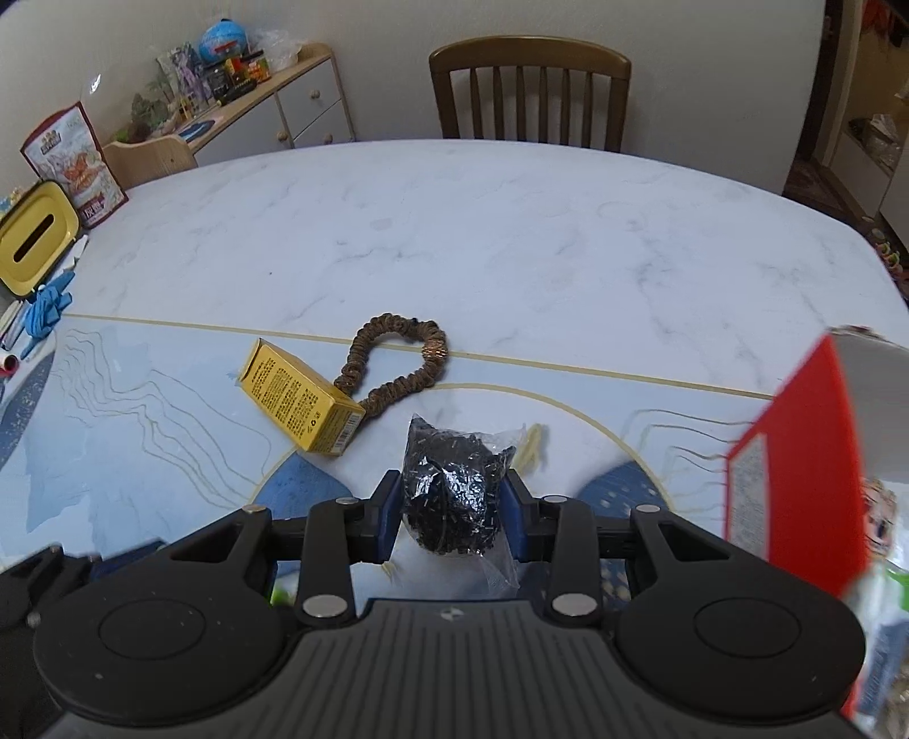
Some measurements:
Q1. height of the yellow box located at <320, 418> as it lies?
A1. 3.9 centimetres

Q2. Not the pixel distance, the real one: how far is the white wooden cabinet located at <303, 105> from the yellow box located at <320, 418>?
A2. 94.4 centimetres

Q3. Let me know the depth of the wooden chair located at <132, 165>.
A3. 54.0 centimetres

